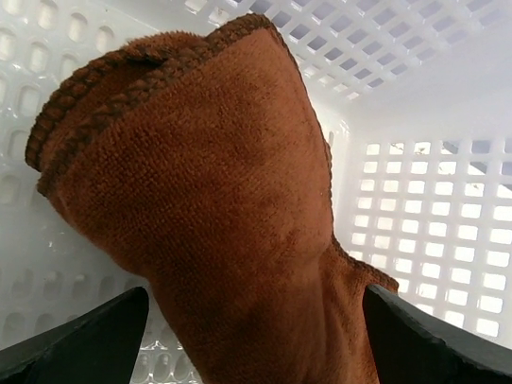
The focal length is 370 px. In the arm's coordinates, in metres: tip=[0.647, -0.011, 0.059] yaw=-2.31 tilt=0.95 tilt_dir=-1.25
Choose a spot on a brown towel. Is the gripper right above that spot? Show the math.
Brown towel: pixel (179, 150)
Going straight down, the gripper lands at: (255, 290)
Error right in the image ≈ -0.046 m
Error up in the image ≈ 0.046 m
Image right, in the arm's axes = (cos(yaw), sin(yaw)) = (cos(-2.31), sin(-2.31)) = (-0.674, -0.739)
Image up, in the arm's axes = (-sin(yaw), cos(yaw)) = (0.739, -0.674)
Move = error right × image right + error up × image up = -0.046 × (-0.674, -0.739) + 0.046 × (0.739, -0.674) = (0.065, 0.003) m
Goal = tip + move = (0.647, -0.011) + (0.065, 0.003) = (0.712, -0.008) m
Length of the move = √(0.065² + 0.003²) = 0.065 m
Lined up (within 0.02 m)? 0.065 ≥ 0.02, so no
